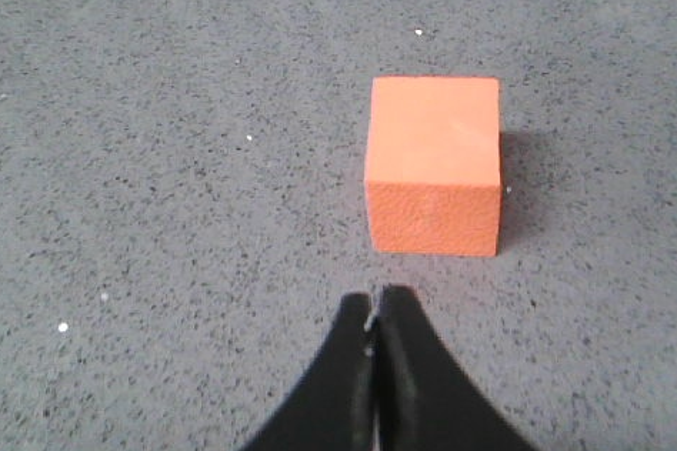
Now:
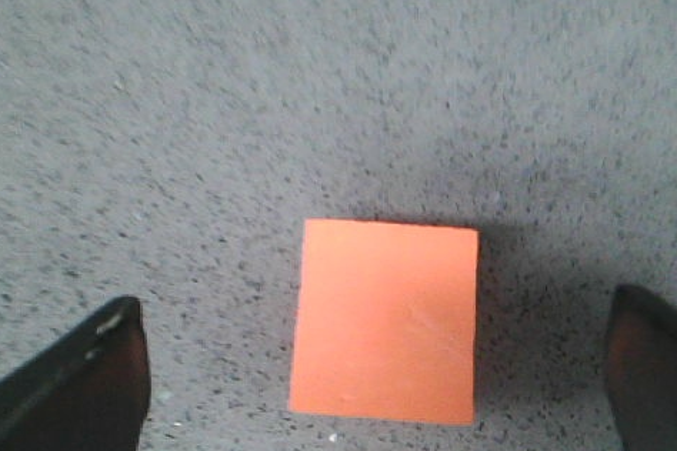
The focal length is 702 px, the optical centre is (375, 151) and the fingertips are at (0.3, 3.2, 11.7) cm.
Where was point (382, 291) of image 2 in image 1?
[429, 113]
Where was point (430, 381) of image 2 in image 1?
[467, 162]
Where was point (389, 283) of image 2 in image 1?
[434, 108]
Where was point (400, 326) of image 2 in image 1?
[443, 131]
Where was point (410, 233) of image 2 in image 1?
[449, 81]
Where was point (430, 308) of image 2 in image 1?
[465, 121]
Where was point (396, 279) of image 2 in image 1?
[439, 106]
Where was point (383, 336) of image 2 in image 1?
[431, 137]
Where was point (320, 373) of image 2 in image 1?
[387, 159]
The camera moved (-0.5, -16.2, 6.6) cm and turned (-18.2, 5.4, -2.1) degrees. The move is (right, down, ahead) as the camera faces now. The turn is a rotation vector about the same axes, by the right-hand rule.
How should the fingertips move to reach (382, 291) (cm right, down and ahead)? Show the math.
Match in image 1: (429, 113)
Lens distortion: small
Corrected for the turn = (429, 113) rotated by (18.2, -5.4, 2.1) degrees = (369, -121)
Shift in y = -121 - 291 = -412 px
Pixels from centre = -121 - 151 = -272 px
Depth = (focal length · move down - pixels from centre · move ahead) / shift = (702 · (-16.2) - (-272) · 6.6) / (-412) = (-11372.4 - (-1795.2)) / (-412) = -9577.2 / (-412) = 23.2 cm
Right of the camera = (x - centre x) · depth / focal length = (382 - 375) · 23.2 / 702 = 0.2 cm
Down from the camera = (y - centre y) · depth / focal length = (291 - 151) · 23.2 / 702 = 4.6 cm
Offset = (right, down, depth) - fingertips = (0.2, 4.6, 23.2) - (0.3, 3.2, 11.7) = (-0.1, 1.4, 11.5) cm
Between the fingers? no
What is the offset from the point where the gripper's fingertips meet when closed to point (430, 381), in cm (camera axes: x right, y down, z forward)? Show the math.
Match in image 1: (467, 162)
Lens distortion: small
Corrected for the turn = (467, 162) rotated by (18.2, -5.4, 2.1) degrees = (406, -65)
Shift in y = -65 - 381 = -446 px
Pixels from centre = -65 - 151 = -216 px
Depth = (focal length · move down - pixels from centre · move ahead) / shift = (702 · (-16.2) - (-216) · 6.6) / (-446) = (-11372.4 - (-1425.6)) / (-446) = -9946.8 / (-446) = 22.3 cm
Right of the camera = (x - centre x) · depth / focal length = (430 - 375) · 22.3 / 702 = 1.7 cm
Down from the camera = (y - centre y) · depth / focal length = (381 - 151) · 22.3 / 702 = 7.3 cm
Offset = (right, down, depth) - fingertips = (1.7, 7.3, 22.3) - (0.3, 3.2, 11.7) = (1.4, 4.1, 10.6) cm
Between the fingers? no
